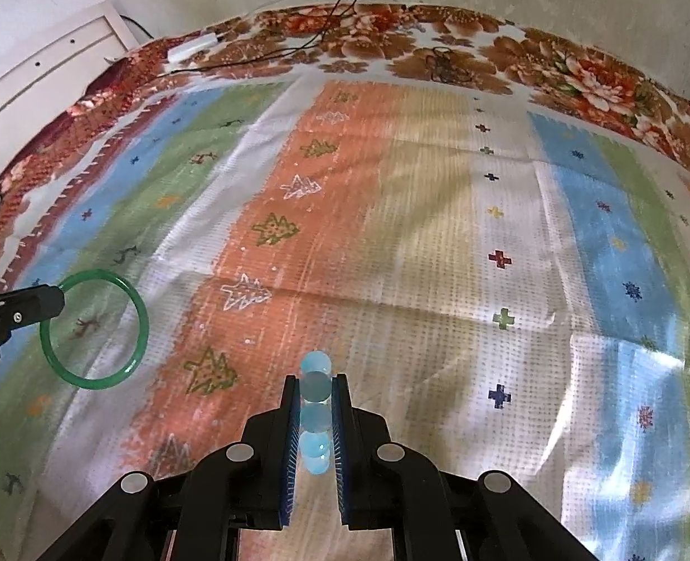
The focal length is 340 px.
Going by depth from the camera, is the spot at column 294, row 200 the nearer one relative to the spot at column 431, row 342? Yes or no? No.
Going by depth from the camera, is the spot at column 315, row 416 the nearer one relative to the spot at column 388, row 349? Yes or no? Yes.
Going by depth from the camera, is the spot at column 504, row 309 the nearer one relative to the spot at column 394, row 66? Yes or no? Yes.
Tell me how far into the scene the spot at column 570, row 71 sits, measured from the camera. (in centimetres) A rough figure will do. ~51 centimetres.
From the spot at column 394, row 66, how far is the spot at column 504, row 309, in centimetres? A rough figure will do. ~51 centimetres.
